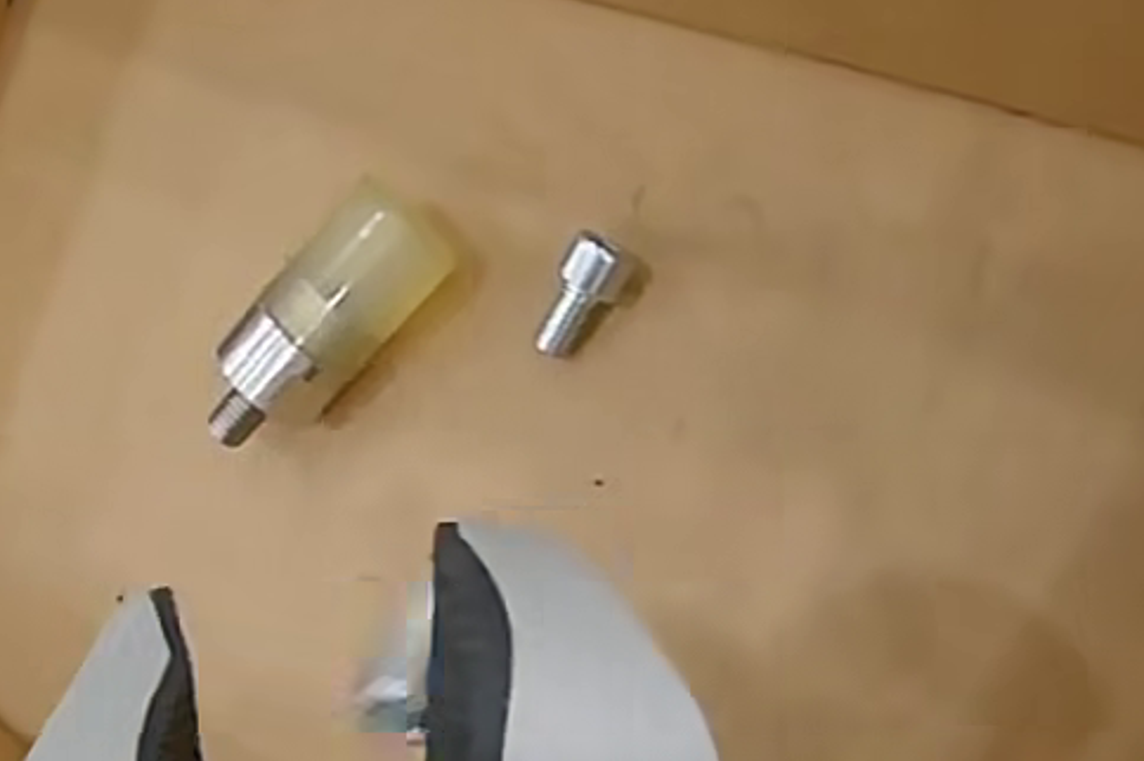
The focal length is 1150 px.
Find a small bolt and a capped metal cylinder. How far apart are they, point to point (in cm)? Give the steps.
Small bolt: pixel (592, 294), depth ~ 20.4 cm
Capped metal cylinder: pixel (336, 303), depth ~ 22.6 cm
Offset across the image ~ 4.7 cm
Depth offset = 22.6 - 20.4 = 2.2 cm
Total distance = sqrt(offset across the image**2 + depth offset**2) = sqrt(4.7**2 + 2.2**2) = 5.2 cm
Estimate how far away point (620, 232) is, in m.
0.210
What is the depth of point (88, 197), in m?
0.284
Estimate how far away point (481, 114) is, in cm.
22.7
